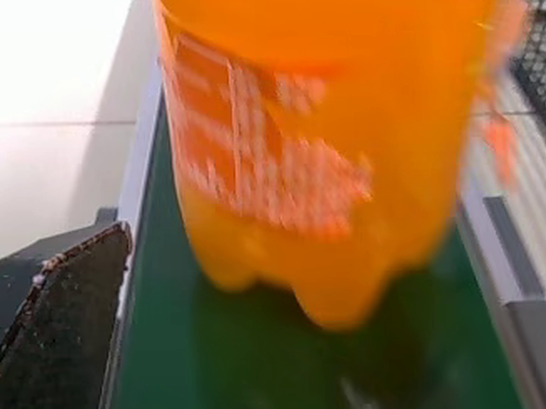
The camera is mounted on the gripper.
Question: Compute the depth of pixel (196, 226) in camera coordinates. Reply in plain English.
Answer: Its depth is about 141 mm.

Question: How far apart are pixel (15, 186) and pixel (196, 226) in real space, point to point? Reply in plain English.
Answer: Roughly 190 mm in a straight line.

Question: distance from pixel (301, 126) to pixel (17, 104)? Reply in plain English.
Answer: 292 mm

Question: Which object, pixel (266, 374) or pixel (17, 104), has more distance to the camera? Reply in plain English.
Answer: The farther one is pixel (17, 104).

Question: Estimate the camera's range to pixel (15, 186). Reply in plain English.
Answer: About 303 mm from the camera.

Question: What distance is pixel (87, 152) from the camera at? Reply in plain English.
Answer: Somewhere near 318 mm.

